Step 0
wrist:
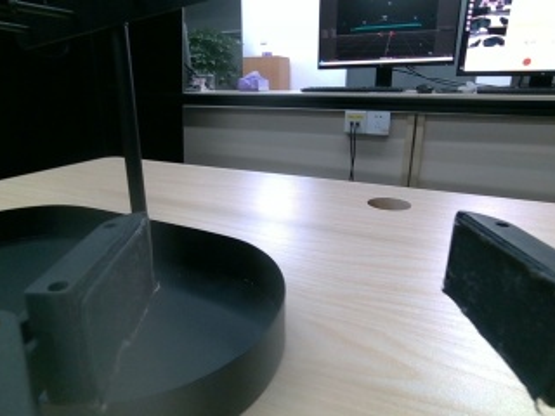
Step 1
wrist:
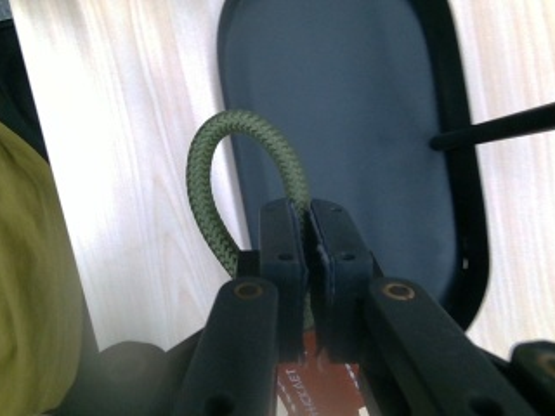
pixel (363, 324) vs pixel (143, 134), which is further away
pixel (143, 134)
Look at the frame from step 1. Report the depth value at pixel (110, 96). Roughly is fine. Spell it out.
twenty-six centimetres
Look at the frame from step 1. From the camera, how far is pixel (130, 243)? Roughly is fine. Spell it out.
twenty-seven centimetres
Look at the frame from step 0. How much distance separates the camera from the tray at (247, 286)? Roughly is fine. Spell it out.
twenty-five centimetres
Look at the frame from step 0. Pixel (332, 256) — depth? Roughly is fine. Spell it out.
thirty-one centimetres
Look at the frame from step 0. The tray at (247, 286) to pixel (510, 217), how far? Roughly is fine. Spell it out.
thirty centimetres
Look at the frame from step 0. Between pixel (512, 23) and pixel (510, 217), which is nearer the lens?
pixel (510, 217)
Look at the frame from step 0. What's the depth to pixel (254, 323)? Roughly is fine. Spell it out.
twenty-two centimetres
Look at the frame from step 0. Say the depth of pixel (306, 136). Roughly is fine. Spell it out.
one hundred fifty-eight centimetres
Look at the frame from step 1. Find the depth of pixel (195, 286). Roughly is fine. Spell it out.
twenty-eight centimetres
